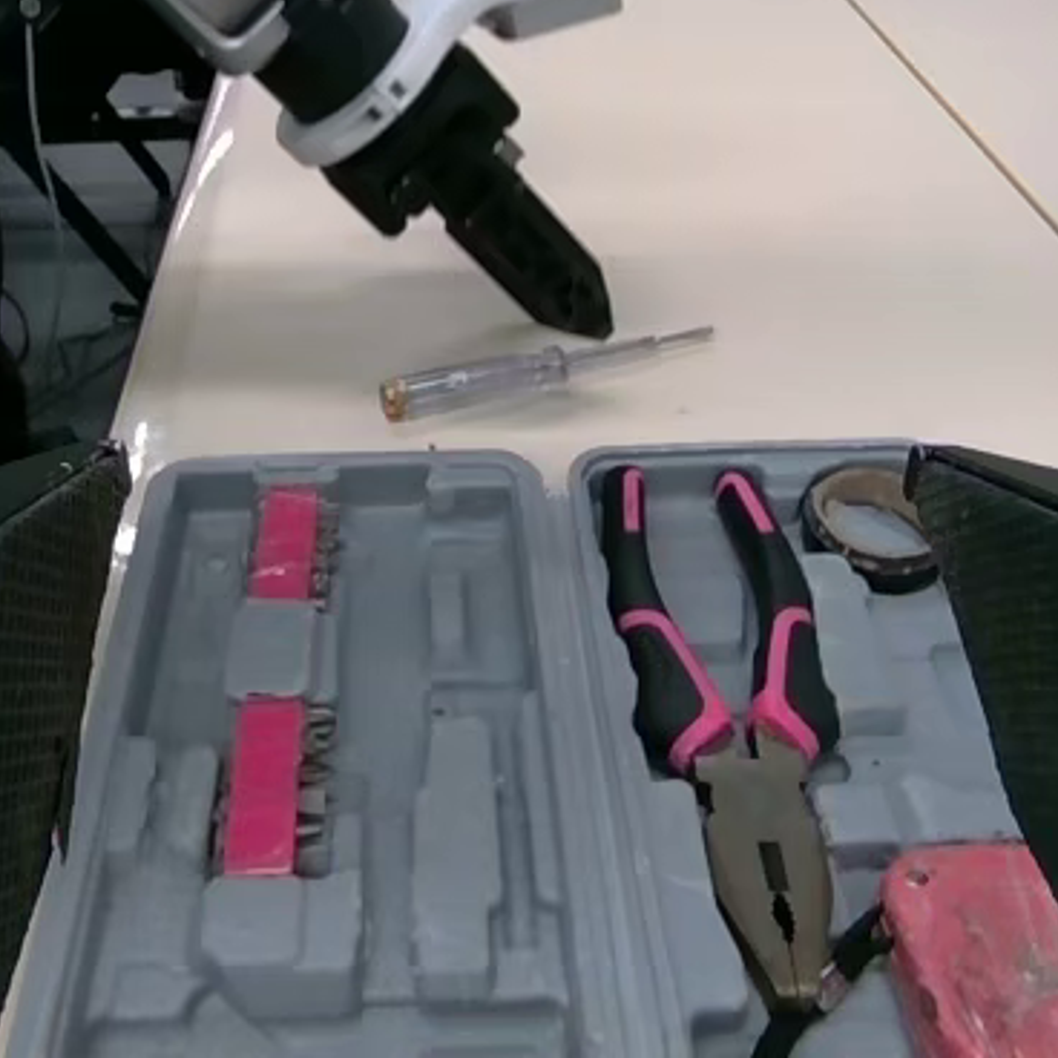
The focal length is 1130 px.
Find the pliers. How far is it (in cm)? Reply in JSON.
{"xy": [766, 849], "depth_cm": 25.1}
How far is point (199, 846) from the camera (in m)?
0.24
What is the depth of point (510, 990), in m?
0.22
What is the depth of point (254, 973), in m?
0.22
